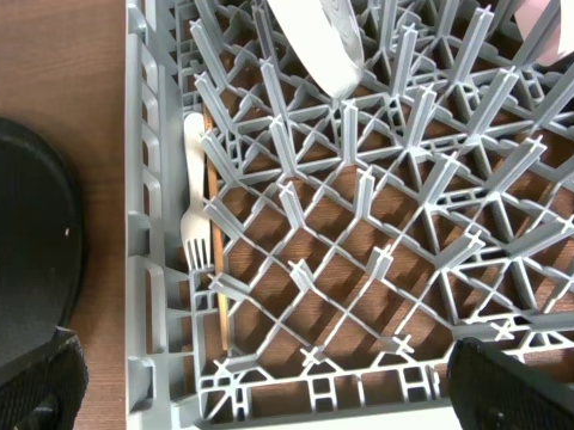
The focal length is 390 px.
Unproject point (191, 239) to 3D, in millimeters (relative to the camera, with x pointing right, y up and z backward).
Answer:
(-79, -20, -317)

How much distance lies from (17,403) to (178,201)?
0.28 meters

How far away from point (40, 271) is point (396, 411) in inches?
13.50

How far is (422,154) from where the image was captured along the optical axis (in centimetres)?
33.6

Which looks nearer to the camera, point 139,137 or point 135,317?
point 135,317

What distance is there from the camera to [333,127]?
356 mm

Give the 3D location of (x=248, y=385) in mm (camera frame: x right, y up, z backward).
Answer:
(-30, -131, -296)

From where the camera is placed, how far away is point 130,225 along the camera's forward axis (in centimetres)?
26.4

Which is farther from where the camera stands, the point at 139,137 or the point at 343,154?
the point at 343,154

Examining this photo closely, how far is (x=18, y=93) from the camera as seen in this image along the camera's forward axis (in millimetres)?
451

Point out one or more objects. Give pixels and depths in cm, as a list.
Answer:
- stick (217, 239): 33.0 cm
- rack (139, 179): 27.3 cm
- fork (197, 190): 34.2 cm

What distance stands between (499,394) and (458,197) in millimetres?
273

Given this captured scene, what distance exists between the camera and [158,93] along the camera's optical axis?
0.34m

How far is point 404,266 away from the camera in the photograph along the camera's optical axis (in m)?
0.33

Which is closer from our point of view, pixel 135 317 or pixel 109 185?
pixel 135 317

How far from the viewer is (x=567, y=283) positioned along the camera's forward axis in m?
0.28

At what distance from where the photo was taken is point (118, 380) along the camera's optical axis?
12.99 inches

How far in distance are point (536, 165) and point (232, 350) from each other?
0.29m
